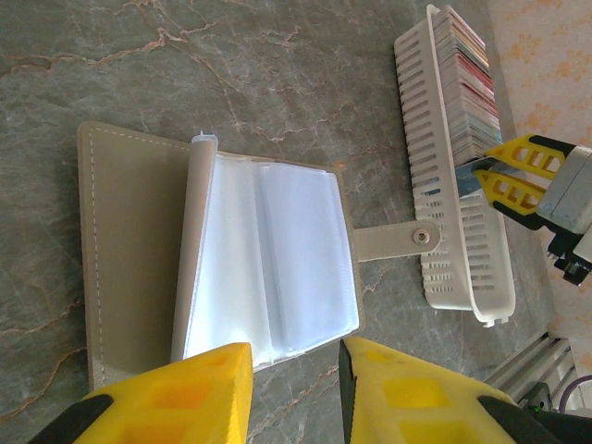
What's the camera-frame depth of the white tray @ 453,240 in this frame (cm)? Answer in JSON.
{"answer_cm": 26.9}
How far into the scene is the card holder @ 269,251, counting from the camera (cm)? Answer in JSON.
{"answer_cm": 17.8}
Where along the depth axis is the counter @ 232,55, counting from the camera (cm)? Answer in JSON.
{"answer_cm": 19.6}
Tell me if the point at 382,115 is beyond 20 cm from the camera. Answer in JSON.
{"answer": true}
